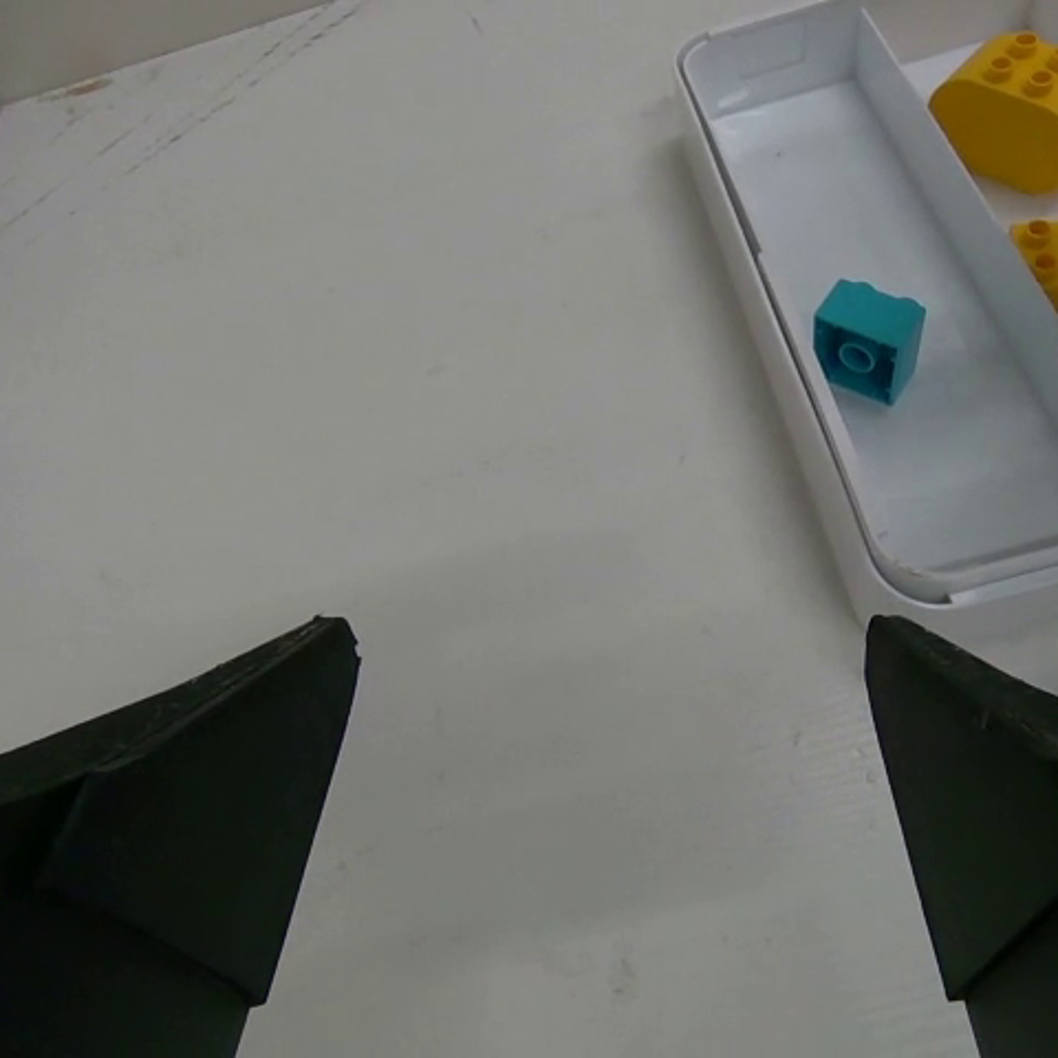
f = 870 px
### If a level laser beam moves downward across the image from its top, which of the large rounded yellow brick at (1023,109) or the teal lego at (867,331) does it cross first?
the large rounded yellow brick

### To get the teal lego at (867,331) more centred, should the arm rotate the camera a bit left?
no

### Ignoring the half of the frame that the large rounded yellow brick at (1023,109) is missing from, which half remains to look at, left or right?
right

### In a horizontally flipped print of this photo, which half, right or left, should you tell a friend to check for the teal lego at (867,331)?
left

